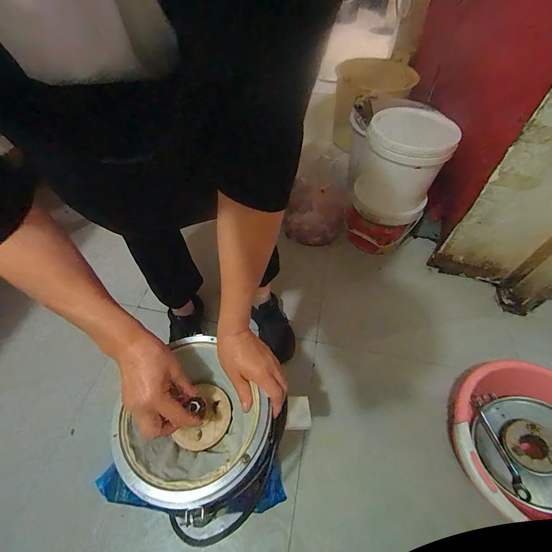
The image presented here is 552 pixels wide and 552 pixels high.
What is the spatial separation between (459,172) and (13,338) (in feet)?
5.338

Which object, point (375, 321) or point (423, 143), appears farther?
point (375, 321)

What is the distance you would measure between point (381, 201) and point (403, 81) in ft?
2.908

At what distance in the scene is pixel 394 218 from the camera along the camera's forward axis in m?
0.894

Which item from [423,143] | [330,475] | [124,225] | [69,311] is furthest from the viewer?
[423,143]

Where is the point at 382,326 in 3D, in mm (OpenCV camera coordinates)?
(369, 177, 1001)

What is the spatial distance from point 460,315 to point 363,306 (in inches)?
13.54

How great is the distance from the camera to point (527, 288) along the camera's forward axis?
0.941 meters

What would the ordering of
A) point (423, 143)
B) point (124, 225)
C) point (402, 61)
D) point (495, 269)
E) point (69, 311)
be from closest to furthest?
point (69, 311) < point (124, 225) < point (423, 143) < point (495, 269) < point (402, 61)

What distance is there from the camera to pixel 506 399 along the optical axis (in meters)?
0.728

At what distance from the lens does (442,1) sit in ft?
3.518

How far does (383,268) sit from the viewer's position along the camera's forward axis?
1119mm

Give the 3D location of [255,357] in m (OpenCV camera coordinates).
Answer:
(-0.029, 0.116, 0.409)

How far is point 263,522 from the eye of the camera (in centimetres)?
64.6

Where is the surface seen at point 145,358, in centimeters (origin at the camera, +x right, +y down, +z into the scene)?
(-15.9, 10.0, 35.2)

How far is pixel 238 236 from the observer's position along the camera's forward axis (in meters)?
0.339

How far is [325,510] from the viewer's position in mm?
663

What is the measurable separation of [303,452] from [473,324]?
2.395ft

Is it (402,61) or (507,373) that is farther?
(402,61)

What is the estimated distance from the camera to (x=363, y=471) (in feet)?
2.321

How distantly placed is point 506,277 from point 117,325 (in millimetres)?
1161

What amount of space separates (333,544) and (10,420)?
93.9cm

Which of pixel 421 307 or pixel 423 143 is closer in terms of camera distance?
pixel 423 143
